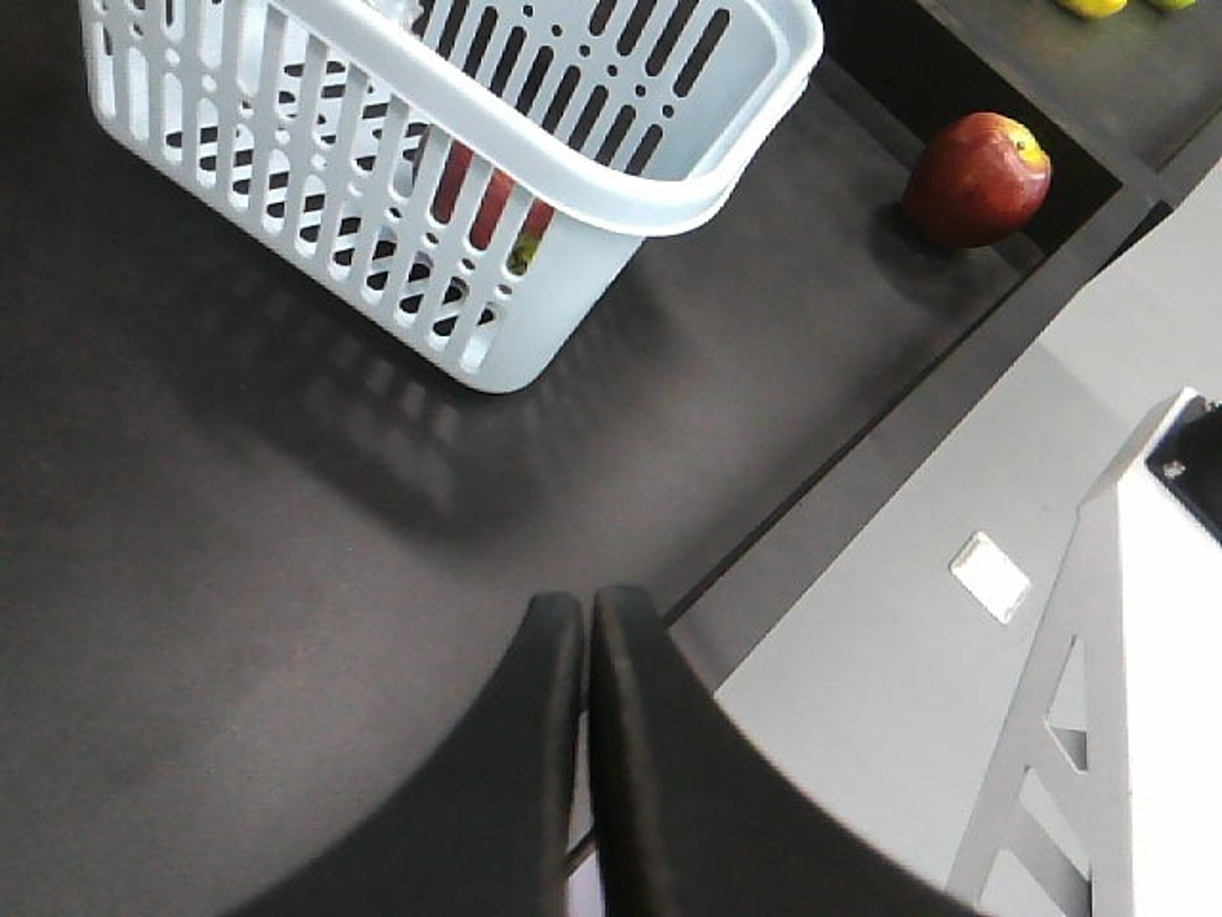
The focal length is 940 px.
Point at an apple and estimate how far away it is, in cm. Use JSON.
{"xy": [982, 176], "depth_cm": 56.2}
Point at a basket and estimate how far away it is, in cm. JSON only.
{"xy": [516, 132], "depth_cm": 27.9}
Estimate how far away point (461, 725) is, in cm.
8.4
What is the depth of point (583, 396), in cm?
43.2
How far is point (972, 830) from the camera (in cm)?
46.4
